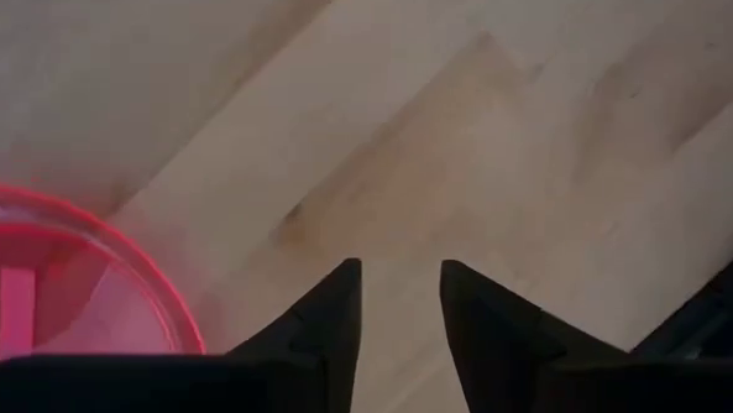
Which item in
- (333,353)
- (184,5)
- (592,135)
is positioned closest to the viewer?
(333,353)

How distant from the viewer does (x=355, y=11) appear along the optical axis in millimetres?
150

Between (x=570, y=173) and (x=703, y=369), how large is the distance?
0.15m

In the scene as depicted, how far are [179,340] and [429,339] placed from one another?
105mm

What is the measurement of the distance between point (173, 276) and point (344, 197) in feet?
0.25

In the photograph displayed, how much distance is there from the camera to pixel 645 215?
174 mm

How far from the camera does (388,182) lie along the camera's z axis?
0.16 m

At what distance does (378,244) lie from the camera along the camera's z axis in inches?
6.56

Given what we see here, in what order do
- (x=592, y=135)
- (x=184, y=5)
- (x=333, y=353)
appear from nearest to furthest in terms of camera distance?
(x=333, y=353), (x=184, y=5), (x=592, y=135)

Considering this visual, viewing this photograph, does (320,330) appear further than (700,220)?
No

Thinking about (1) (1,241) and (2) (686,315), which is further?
(2) (686,315)

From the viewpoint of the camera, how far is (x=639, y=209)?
0.569ft

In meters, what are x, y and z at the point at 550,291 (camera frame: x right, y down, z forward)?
(0.082, 0.038, 0.177)

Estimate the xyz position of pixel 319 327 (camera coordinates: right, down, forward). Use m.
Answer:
(-0.008, 0.020, 0.066)

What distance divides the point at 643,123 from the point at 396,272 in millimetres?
122

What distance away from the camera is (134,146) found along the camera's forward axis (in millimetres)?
152

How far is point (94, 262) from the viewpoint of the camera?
156 millimetres

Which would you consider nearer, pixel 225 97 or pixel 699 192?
pixel 225 97

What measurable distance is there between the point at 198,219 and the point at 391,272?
8.1 centimetres

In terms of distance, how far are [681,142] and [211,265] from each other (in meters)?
0.20

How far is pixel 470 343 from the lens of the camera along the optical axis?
82 millimetres

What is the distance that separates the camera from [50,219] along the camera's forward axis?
0.498 feet

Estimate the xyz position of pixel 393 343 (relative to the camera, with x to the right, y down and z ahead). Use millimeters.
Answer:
(12, 60, 175)
